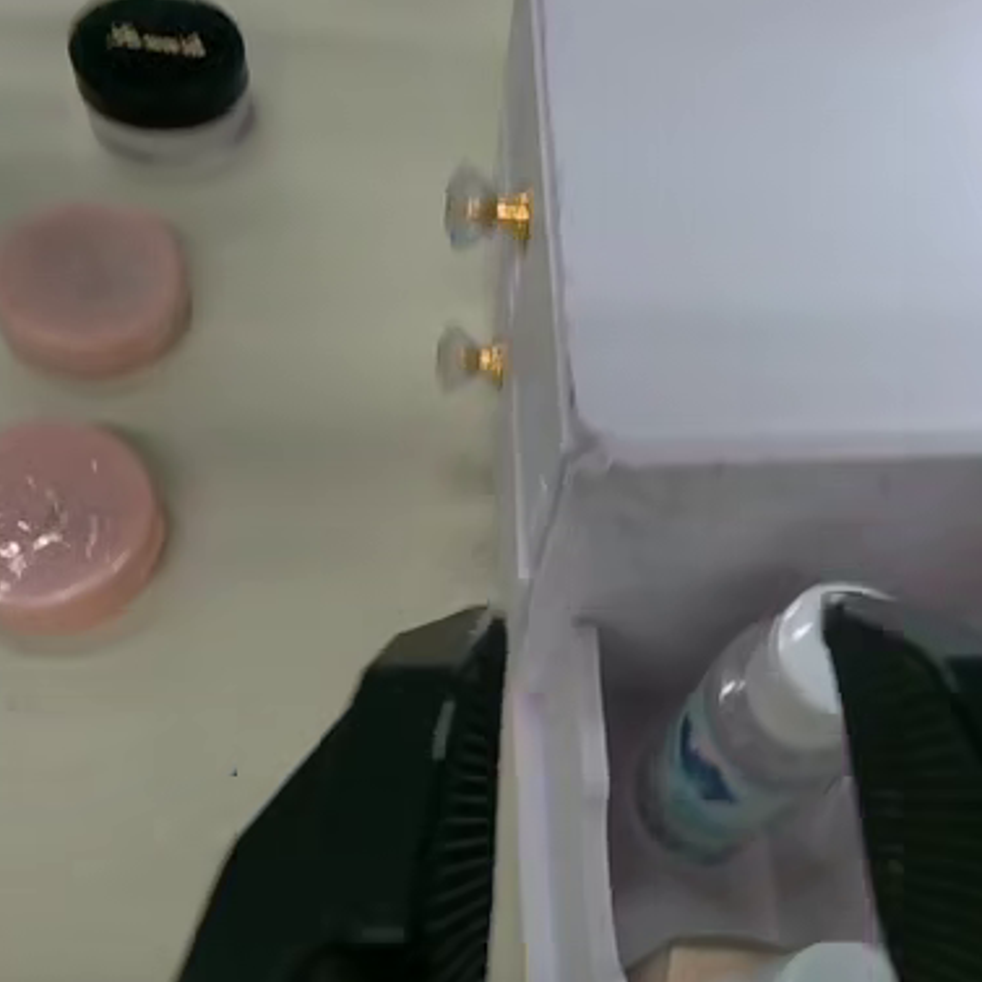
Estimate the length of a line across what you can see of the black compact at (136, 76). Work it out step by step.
Real span ≈ 4.9 cm
Edge pixels: (76, 76), (248, 76)
Span in the image = 248 - 76 = 172 px
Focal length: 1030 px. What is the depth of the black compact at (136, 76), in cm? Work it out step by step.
Distance = focal length × real span / span in the image = 1030 × 4.9 / 172 = 29.3 cm
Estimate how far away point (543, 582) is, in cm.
18.7
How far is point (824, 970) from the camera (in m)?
0.135
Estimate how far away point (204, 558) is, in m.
0.267
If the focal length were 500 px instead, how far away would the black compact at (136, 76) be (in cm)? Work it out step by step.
Distance = focal length × real span / span in the image = 500 × 4.9 / 172 = 14.2 cm
